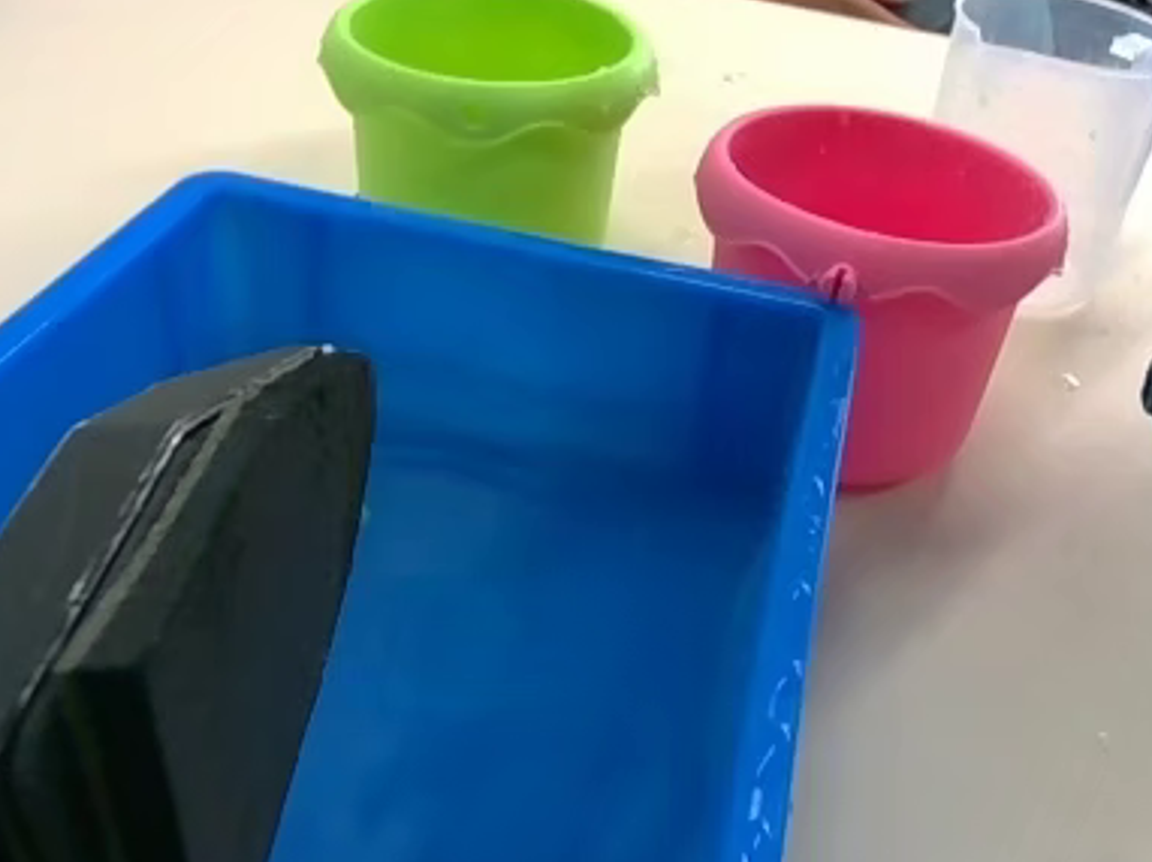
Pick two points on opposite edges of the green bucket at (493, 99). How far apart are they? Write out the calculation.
Real span ≈ 9.5 cm
Endpoints: (324, 63), (620, 126)
Span in the image = √((620 − 324)² + (126 − 63)²) = 303 px
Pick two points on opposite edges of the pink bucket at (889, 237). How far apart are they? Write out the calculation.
Real span ≈ 11.2 cm
Endpoints: (812, 105), (982, 397)
Span in the image = √((982 − 812)² + (397 − 105)²) = 338 px
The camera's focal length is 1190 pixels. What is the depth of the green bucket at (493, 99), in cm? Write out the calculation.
Depth = focal length × real span / span in the image = 1190 × 9.5 / 303 = 37.3 cm
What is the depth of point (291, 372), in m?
0.082
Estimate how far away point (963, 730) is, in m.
0.294
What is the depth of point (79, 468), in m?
0.069
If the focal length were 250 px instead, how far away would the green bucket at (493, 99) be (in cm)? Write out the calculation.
Depth = focal length × real span / span in the image = 250 × 9.5 / 303 = 7.8 cm
